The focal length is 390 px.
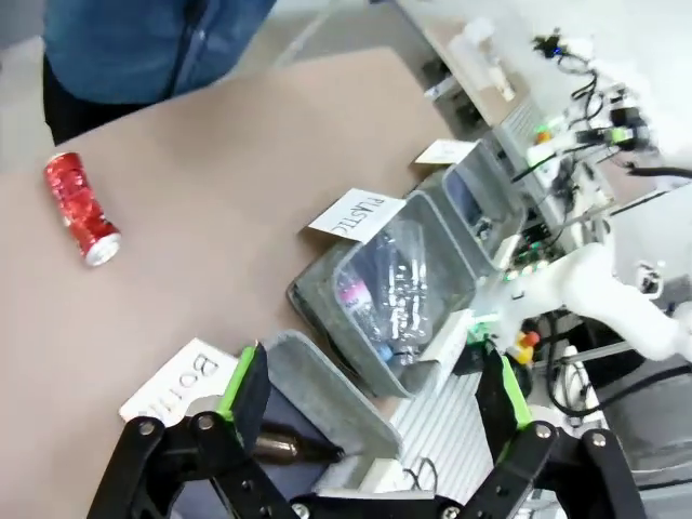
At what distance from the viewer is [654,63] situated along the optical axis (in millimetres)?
1862

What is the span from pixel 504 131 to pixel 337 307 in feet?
4.990

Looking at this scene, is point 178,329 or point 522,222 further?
point 522,222

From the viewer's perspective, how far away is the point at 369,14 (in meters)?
2.545

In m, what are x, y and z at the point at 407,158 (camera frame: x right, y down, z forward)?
(0.123, -0.281, 0.867)

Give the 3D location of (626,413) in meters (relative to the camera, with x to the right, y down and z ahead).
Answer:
(2.421, 1.186, 2.737)

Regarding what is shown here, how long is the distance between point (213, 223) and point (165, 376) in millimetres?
219

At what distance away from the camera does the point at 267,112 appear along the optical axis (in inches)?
24.86

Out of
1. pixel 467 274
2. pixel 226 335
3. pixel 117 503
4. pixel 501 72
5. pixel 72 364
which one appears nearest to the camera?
pixel 117 503

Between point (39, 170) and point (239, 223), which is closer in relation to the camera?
point (39, 170)

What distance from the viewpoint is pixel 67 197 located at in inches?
13.70

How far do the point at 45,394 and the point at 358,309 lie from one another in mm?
413

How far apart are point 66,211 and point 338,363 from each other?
16.55 inches

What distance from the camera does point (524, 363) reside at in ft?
3.522

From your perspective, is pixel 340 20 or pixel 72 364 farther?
pixel 340 20

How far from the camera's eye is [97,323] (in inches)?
14.41

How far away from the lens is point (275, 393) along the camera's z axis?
483 mm

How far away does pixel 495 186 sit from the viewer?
34.38 inches

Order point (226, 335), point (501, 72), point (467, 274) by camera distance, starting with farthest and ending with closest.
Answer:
point (501, 72) > point (467, 274) > point (226, 335)

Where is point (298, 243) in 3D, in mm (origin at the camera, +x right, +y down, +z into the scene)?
(-84, -55, 590)

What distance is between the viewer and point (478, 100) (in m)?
1.572

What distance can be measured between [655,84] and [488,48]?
1.412m

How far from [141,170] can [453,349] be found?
557 millimetres
